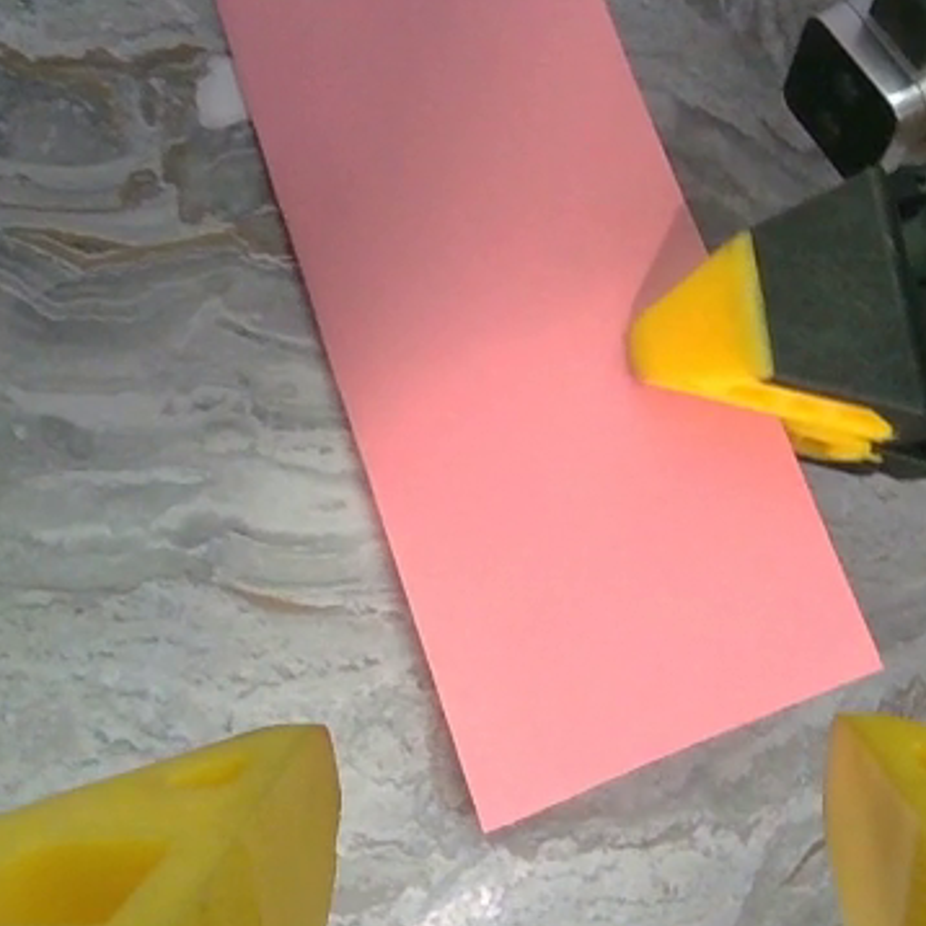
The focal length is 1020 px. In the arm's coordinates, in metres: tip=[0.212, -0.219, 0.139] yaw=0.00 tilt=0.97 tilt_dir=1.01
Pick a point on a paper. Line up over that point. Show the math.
Paper: pixel (627, 585)
Where the gripper would land: (158, 753)
Gap right in the image ≈ 0.107 m
Gap up in the image ≈ 0.040 m
Image right, in the arm's axes = (cos(yaw), sin(yaw)) = (cos(0.00), sin(0.00)) = (1.000, 0.000)
Image up, in the arm's axes = (-sin(yaw), cos(yaw)) = (0.000, 1.000)
Move = gap right * image right + gap up * image up = 0.107 * (1.000, 0.000) + 0.040 * (0.000, 1.000) = (0.107, 0.040) m
Target = tip + move = (0.212, -0.219) + (0.107, 0.040) = (0.319, -0.179) m
Distance to move = sqrt(0.107^2 + 0.040^2) = 0.114 m
Already lined up (within 0.02 m)? 0.114 >= 0.02, so no
